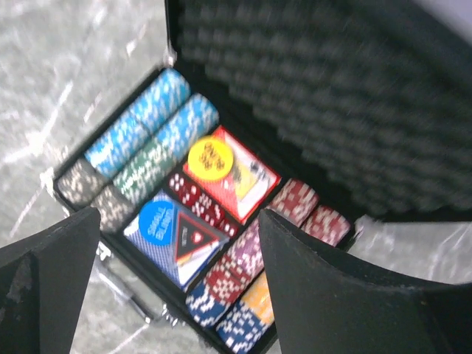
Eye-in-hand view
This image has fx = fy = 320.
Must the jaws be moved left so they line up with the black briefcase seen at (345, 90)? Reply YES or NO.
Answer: NO.
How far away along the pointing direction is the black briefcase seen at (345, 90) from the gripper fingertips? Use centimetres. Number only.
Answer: 11.1
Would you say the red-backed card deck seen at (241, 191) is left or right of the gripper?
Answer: right
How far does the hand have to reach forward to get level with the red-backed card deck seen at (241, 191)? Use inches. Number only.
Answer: 5.3
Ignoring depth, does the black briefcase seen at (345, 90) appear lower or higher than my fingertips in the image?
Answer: Higher.
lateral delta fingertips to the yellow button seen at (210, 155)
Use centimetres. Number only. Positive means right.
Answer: 2.8
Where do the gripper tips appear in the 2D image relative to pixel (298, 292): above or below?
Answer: Above.
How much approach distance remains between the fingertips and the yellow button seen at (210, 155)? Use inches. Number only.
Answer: 6.5
